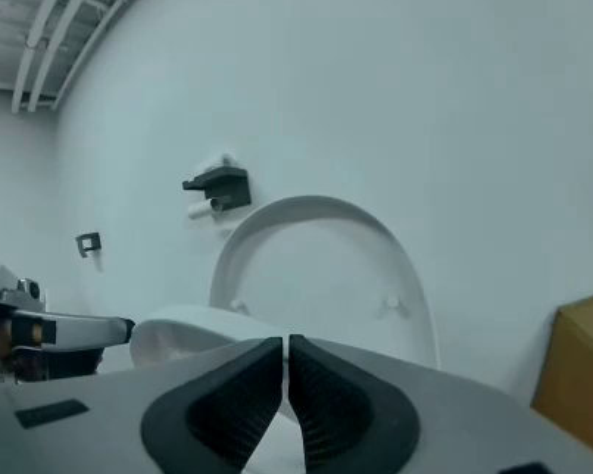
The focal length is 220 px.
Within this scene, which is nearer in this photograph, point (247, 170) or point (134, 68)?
point (247, 170)

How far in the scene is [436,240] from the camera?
435mm

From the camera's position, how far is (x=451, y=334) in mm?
441

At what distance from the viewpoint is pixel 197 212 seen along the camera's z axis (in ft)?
1.832

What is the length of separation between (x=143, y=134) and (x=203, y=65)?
1.295ft

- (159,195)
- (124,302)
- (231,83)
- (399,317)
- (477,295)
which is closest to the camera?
(399,317)

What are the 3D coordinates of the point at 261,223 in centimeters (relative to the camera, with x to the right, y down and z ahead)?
(-5.9, -2.3, 36.7)

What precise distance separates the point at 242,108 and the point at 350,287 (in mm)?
558

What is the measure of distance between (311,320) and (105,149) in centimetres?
133.5

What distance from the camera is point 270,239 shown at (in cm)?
37.3

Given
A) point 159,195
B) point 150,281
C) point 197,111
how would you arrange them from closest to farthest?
point 197,111
point 159,195
point 150,281

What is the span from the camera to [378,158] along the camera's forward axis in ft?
1.499

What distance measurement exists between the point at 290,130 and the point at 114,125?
3.352 feet

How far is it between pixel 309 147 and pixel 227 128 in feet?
0.886

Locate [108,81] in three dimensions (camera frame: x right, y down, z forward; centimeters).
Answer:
(-108.5, -90.2, 87.6)

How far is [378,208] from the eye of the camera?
18.55 inches

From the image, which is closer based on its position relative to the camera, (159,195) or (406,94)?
(406,94)

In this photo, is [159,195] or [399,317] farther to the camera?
[159,195]

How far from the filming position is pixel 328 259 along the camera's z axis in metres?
0.333

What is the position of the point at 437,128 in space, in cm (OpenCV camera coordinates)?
(30.0, -22.4, 40.0)

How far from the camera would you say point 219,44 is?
56.8 centimetres

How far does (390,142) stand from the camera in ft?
1.450

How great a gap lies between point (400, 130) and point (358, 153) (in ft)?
0.348
